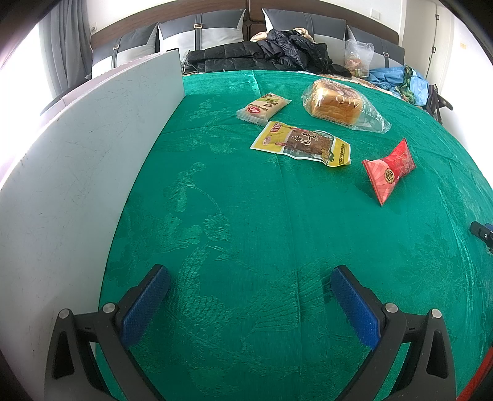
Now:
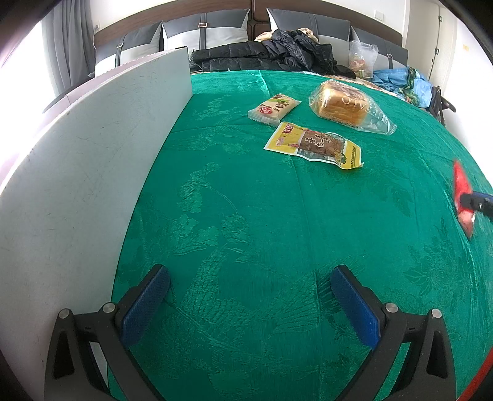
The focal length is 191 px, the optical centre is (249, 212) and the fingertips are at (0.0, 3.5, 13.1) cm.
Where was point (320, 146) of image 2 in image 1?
[306, 145]
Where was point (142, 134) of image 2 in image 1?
[131, 136]
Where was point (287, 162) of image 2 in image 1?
[272, 161]
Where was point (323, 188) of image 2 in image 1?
[309, 186]
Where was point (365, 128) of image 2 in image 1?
[359, 127]
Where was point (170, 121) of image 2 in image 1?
[161, 122]
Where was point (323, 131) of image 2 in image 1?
[311, 130]
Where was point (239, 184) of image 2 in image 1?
[224, 184]
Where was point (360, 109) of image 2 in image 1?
[354, 107]
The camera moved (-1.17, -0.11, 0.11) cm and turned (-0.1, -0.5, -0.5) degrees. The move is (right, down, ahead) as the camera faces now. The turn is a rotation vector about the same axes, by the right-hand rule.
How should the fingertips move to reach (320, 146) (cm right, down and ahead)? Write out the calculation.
Same point in image 1: (306, 145)
Lens distortion: too large to triangulate
Depth ≈ 17.7 cm
Right of the camera ≈ 7.3 cm
Down from the camera ≈ -6.6 cm
Offset = (right, down, depth) - fingertips = (7.3, -6.6, 17.7) - (0.0, 3.5, 13.1) = (7.3, -10.1, 4.6) cm
Between the fingers? no
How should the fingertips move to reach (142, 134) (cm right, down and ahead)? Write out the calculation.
Same point in image 1: (131, 136)
Lens distortion: too large to triangulate
Depth ≈ 14.7 cm
Right of the camera ≈ -9.9 cm
Down from the camera ≈ -7.3 cm
Offset = (right, down, depth) - fingertips = (-9.9, -7.3, 14.7) - (0.0, 3.5, 13.1) = (-9.9, -10.8, 1.6) cm
Between the fingers? no
